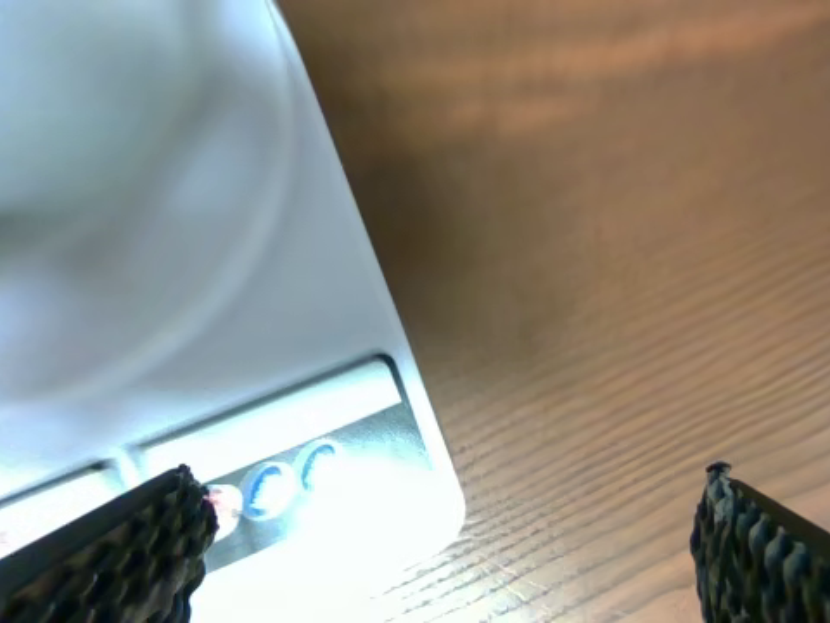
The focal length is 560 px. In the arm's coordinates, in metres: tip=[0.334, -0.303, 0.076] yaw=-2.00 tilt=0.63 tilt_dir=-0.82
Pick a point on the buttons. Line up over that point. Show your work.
Buttons: at (289, 488)
Going straight down, the gripper lands at: (393, 458)
Error right in the image: about -0.028 m
Error up in the image: about -0.007 m
Image right, in the arm's axes = (cos(yaw), sin(yaw)) = (cos(-2.00), sin(-2.00)) = (-0.416, -0.909)
Image up, in the arm's axes = (-sin(yaw), cos(yaw)) = (0.909, -0.416)
Move = error right * image right + error up * image up = -0.028 * (-0.416, -0.909) + (-0.007) * (0.909, -0.416) = (0.005, 0.028) m
Goal = tip + move = (0.334, -0.303) + (0.005, 0.028) = (0.339, -0.275) m
Distance to move = sqrt(0.005^2 + 0.028^2) = 0.028 m
Already lined up (within 0.02 m)? 0.028 >= 0.02, so no
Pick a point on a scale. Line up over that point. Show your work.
Scale: at (331, 329)
Going straight down, the gripper lands at: (393, 458)
Error right in the image: about -0.018 m
Error up in the image: about 0.036 m
Image right, in the arm's axes = (cos(yaw), sin(yaw)) = (cos(-2.00), sin(-2.00)) = (-0.416, -0.909)
Image up, in the arm's axes = (-sin(yaw), cos(yaw)) = (0.909, -0.416)
Move = error right * image right + error up * image up = -0.018 * (-0.416, -0.909) + 0.036 * (0.909, -0.416) = (0.040, 0.001) m
Goal = tip + move = (0.334, -0.303) + (0.040, 0.001) = (0.374, -0.302) m
Distance to move = sqrt(0.040^2 + 0.001^2) = 0.040 m
Already lined up (within 0.02 m)? 0.040 >= 0.02, so no
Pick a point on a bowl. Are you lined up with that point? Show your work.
Bowl: at (40, 104)
Going straight down, the gripper lands at: (393, 458)
Error right in the image: about -0.082 m
Error up in the image: about 0.080 m
Image right, in the arm's axes = (cos(yaw), sin(yaw)) = (cos(-2.00), sin(-2.00)) = (-0.416, -0.909)
Image up, in the arm's axes = (-sin(yaw), cos(yaw)) = (0.909, -0.416)
Move = error right * image right + error up * image up = -0.082 * (-0.416, -0.909) + 0.080 * (0.909, -0.416) = (0.107, 0.041) m
Goal = tip + move = (0.334, -0.303) + (0.107, 0.041) = (0.441, -0.262) m
Distance to move = sqrt(0.107^2 + 0.041^2) = 0.115 m
Lined up (within 0.02 m)? 0.115 >= 0.02, so no
